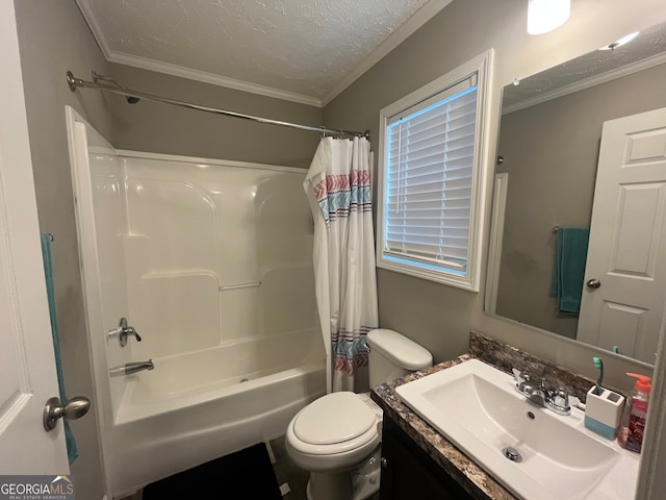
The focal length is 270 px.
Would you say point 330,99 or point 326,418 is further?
point 330,99

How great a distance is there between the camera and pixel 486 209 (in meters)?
1.15

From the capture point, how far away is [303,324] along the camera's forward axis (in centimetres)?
258

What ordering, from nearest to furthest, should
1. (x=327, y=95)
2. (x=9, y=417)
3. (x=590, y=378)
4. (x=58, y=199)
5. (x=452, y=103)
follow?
1. (x=9, y=417)
2. (x=590, y=378)
3. (x=58, y=199)
4. (x=452, y=103)
5. (x=327, y=95)

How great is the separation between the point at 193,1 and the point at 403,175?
1.35 metres

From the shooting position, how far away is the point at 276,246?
2.44m

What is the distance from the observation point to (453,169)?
4.22 ft

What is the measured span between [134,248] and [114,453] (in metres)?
1.23

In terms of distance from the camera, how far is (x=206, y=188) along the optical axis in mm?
2141

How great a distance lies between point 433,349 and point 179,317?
185 cm

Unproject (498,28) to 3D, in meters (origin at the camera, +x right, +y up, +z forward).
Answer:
(0.66, 0.87, 1.06)

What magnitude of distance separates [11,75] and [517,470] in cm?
134

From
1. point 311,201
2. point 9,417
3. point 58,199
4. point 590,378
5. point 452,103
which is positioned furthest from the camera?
point 311,201

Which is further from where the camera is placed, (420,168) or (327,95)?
(327,95)

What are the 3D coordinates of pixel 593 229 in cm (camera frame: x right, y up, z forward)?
(83, 6, 85)

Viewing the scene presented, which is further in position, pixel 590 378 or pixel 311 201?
pixel 311 201

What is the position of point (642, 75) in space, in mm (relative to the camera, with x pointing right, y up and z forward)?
(872, 491, 756)

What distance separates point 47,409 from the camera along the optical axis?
0.57 m

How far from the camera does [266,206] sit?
2373 mm

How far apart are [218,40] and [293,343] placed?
2.32m

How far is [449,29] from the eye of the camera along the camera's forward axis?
1.25m

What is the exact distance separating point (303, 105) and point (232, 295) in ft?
5.80

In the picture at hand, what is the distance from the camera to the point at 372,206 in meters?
1.78
